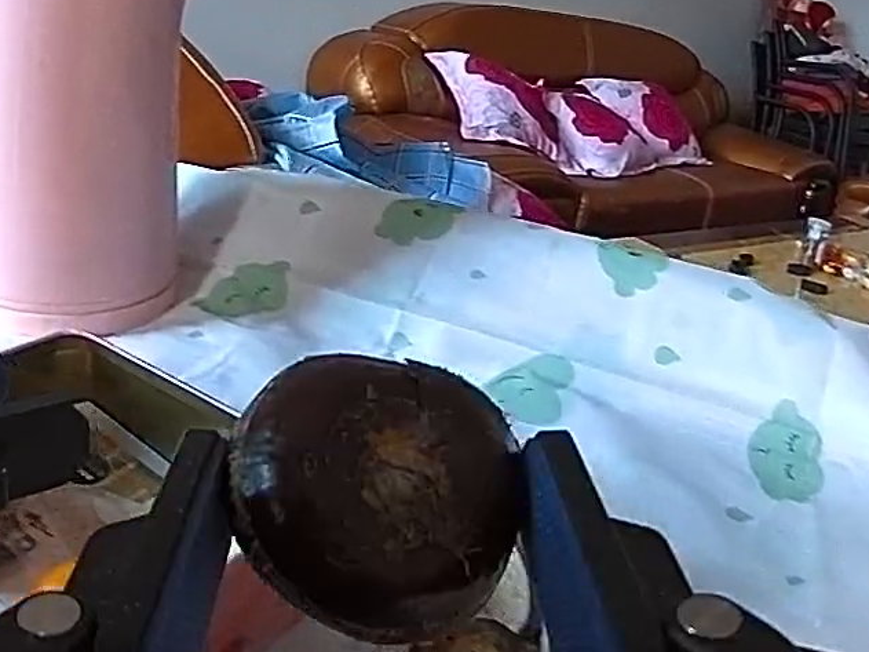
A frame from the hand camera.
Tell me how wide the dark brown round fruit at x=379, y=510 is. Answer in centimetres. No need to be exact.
4
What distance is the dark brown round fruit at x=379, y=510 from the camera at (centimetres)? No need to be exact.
10
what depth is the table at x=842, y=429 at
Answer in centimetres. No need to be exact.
39
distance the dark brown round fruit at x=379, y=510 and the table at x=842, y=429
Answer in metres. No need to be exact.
0.39
